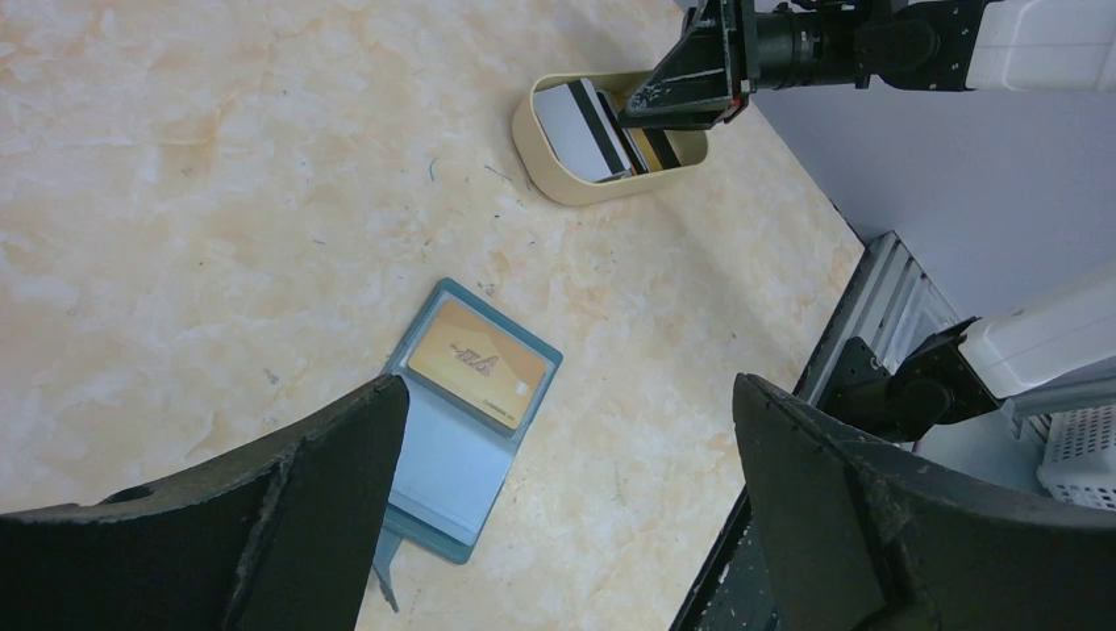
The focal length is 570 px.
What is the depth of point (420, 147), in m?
0.424
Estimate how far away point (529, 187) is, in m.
0.465
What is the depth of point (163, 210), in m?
0.322
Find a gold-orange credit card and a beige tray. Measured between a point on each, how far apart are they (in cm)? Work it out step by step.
Gold-orange credit card: at (470, 358), depth ≈ 38.1 cm
Beige tray: at (567, 189), depth ≈ 44.8 cm
Difference in the image plane ≈ 14.3 cm
Depth difference = 44.8 − 38.1 = 6.7 cm
Total distance = √(difference in the image plane² + depth difference²) = √(14.3² + 6.7²) = 15.8 cm
